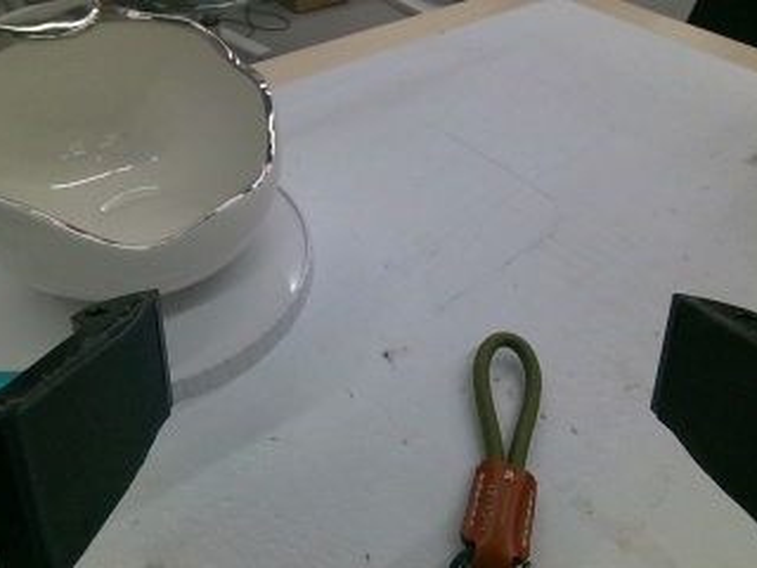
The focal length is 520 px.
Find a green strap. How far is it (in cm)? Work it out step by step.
Pixel: (507, 339)
Opposite edges: (476, 398), (538, 398)
Span in the image = 538 - 476 = 62 px
Physical span: about 2.8 cm
Distance = focal length * physical span / span in the image = 520 * 2.8 / 62 = 23.5 cm
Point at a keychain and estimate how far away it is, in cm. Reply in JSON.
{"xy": [497, 526], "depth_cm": 18.1}
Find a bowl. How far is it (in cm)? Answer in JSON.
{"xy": [100, 119], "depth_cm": 25.1}
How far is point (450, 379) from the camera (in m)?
0.237
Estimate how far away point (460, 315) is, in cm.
26.3
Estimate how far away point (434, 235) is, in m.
0.303
